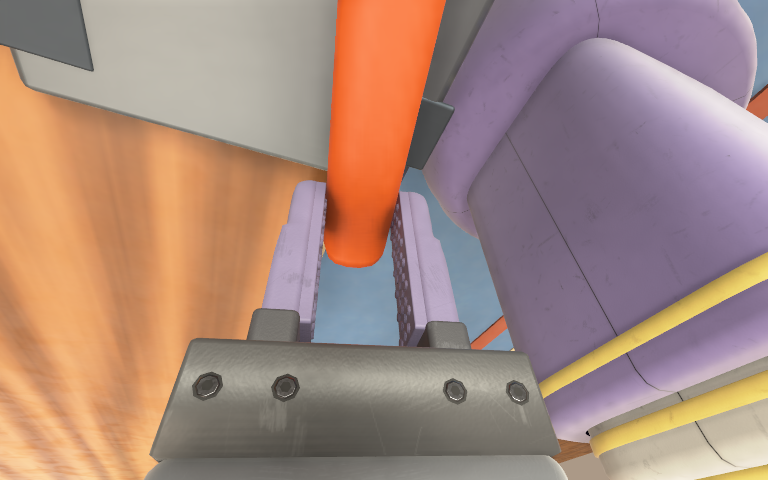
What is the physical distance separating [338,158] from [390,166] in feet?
0.05

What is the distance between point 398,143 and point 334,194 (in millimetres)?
28

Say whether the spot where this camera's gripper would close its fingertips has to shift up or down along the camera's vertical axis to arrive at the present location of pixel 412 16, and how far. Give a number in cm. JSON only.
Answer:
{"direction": "up", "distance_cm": 3.5}

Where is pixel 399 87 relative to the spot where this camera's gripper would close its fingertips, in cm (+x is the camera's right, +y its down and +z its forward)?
(1.3, -2.5, -4.2)

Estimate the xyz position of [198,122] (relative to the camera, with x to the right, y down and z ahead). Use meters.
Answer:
(-0.069, -0.044, 0.130)

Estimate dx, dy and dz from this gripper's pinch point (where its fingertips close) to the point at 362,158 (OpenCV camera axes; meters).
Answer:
(0.003, -0.010, -0.028)

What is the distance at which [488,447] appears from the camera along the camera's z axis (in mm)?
61

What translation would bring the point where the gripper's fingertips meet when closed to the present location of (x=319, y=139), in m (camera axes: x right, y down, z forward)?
(-0.017, -0.026, 0.008)

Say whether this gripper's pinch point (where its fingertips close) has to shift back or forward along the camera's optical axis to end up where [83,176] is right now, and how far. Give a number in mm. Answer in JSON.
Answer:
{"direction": "forward", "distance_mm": 25}

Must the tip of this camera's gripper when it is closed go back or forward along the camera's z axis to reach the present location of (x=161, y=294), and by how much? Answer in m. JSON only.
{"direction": "forward", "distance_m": 0.090}

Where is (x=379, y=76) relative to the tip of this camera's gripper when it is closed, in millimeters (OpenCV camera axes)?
(8, -26, -45)

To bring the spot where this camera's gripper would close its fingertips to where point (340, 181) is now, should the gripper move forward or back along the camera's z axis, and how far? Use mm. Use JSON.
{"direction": "back", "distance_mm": 21}

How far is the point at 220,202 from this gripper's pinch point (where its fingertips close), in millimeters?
80

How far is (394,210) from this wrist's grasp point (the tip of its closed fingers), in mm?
13

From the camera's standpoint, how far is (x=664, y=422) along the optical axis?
0.764ft

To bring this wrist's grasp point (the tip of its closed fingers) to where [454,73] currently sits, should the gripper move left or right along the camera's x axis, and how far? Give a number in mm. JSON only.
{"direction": "right", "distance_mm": 33}

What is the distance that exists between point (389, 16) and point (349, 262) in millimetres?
83

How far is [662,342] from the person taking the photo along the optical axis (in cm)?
21.9

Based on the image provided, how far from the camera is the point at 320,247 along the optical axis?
104 mm

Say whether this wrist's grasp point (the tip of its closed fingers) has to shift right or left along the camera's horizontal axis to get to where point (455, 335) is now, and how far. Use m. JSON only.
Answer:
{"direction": "right", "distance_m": 0.026}
